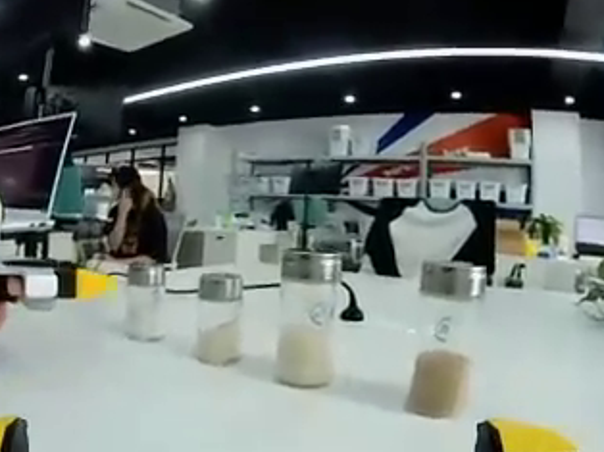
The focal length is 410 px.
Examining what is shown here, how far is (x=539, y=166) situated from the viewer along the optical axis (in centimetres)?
446.1

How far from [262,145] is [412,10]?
3.336 m

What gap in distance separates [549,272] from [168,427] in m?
2.849

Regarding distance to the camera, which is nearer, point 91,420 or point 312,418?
point 91,420

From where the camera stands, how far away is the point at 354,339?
511mm

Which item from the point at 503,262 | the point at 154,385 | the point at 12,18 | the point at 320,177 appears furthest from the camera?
the point at 320,177

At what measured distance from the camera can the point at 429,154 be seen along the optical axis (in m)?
5.139

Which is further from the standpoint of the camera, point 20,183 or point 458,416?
point 20,183

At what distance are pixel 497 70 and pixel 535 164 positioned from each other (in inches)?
49.44

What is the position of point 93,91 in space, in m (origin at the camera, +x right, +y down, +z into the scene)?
(-1.095, -0.741, 1.888)

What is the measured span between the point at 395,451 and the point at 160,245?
2383 mm

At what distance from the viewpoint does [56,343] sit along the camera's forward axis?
0.381m

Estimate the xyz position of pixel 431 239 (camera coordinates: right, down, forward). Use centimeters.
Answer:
(41.9, 4.0, 126.2)

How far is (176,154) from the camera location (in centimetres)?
611.9

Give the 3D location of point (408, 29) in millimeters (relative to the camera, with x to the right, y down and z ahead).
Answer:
(1168, -2055, 3830)

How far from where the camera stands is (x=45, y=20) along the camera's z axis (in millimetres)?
638

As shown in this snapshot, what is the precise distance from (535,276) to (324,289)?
266.9cm

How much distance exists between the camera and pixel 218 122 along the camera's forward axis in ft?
21.489

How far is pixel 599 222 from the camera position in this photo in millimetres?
2563

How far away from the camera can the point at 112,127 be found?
6.131ft

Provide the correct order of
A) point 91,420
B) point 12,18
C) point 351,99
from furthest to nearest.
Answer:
point 351,99 → point 12,18 → point 91,420

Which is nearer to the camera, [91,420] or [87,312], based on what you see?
[91,420]

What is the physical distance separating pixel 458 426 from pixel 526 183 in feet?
16.711
